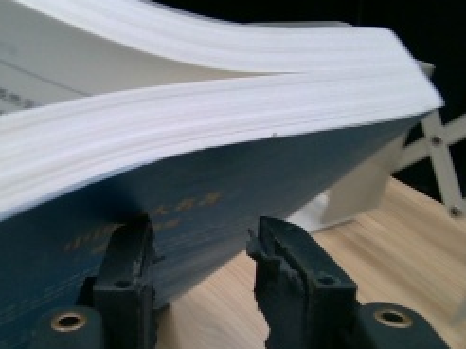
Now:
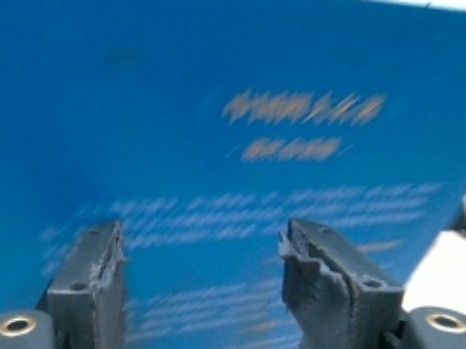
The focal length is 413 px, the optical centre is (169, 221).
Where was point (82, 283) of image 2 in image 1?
moved
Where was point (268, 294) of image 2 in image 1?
hidden
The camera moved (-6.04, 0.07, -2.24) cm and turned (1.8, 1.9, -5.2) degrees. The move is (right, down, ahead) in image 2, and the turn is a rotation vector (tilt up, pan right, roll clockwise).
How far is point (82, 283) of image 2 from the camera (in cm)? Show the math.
In image 1: it moved, so can't triangulate
Estimated depth ~ 7.2 cm
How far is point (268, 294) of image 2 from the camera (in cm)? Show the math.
In image 1: hidden, so can't triangulate
Estimated depth ~ 15.6 cm
